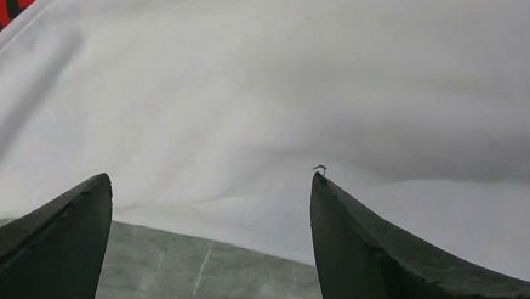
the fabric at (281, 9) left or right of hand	Right.
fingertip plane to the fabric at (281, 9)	0.089 metres.
